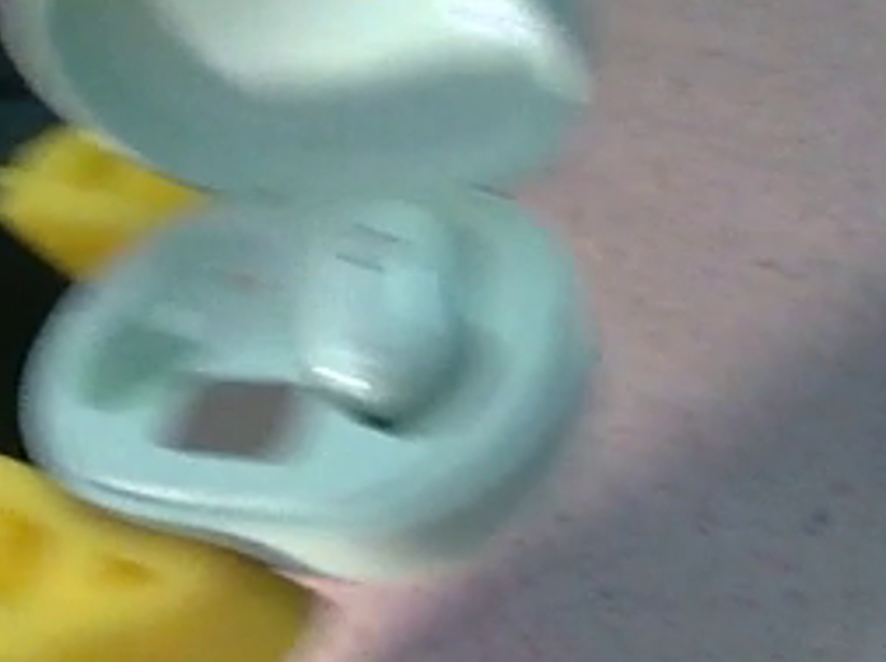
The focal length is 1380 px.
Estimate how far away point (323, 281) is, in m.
0.128
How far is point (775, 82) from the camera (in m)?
0.577
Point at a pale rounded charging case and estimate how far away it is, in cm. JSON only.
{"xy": [306, 29], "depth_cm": 14.1}
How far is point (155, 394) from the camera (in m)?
0.138
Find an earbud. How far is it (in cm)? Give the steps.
Position in the image: (376, 320)
Edge pixels: (295, 311), (457, 311)
Apparent size = 457 − 295 = 162 px
Actual size ≈ 1.5 cm
Depth = focal length × actual size ÷ apparent size = 1380 × 1.5 ÷ 162 = 12.8 cm
